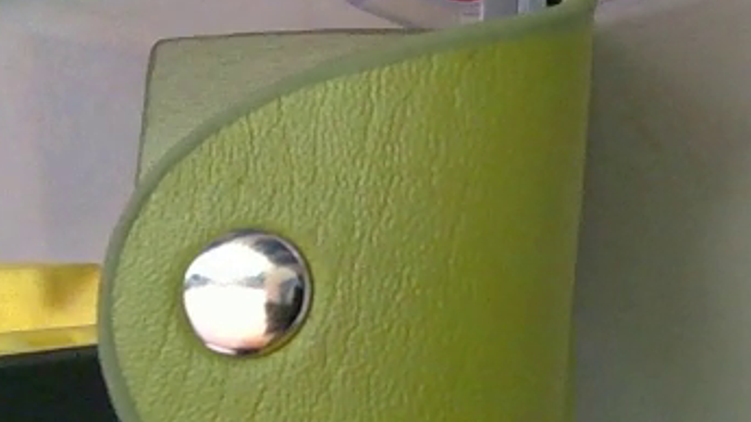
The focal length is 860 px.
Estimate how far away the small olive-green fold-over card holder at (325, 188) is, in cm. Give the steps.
Real size ~ 3.5 cm
Edges: (140, 176), (580, 206)
Size in pixels = sqrt((580 - 140)**2 + (206 - 176)**2) = 441 px
Depth = focal length * real size / size in pixels = 860 * 3.5 / 441 = 6.8 cm
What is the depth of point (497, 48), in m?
0.069
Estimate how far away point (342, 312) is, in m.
0.065
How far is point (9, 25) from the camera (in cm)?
36.5
